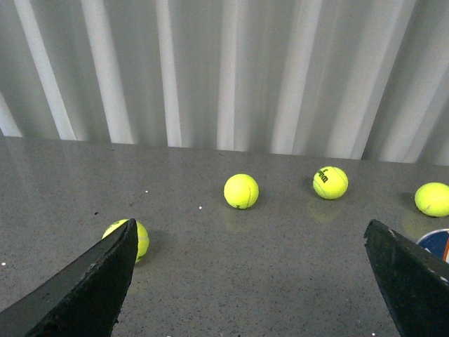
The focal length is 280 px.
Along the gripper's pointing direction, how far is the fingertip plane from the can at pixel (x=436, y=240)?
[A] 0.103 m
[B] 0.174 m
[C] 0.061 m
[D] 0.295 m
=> B
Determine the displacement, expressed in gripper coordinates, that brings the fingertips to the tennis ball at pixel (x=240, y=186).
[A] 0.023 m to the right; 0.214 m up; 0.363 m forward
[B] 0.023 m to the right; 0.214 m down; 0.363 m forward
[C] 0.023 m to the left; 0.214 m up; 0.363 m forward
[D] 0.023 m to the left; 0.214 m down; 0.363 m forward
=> B
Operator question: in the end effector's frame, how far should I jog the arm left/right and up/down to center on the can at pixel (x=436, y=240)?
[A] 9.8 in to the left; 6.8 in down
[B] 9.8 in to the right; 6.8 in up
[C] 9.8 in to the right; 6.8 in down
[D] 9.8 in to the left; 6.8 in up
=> C
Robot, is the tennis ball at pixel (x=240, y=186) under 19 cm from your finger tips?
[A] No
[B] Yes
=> A
